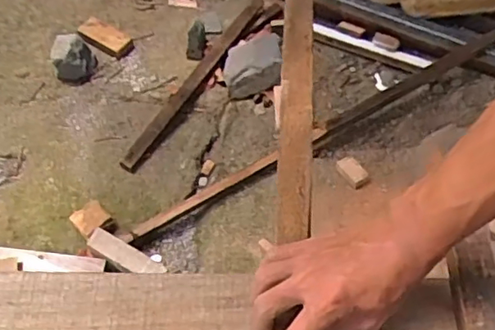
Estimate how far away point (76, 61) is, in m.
1.27
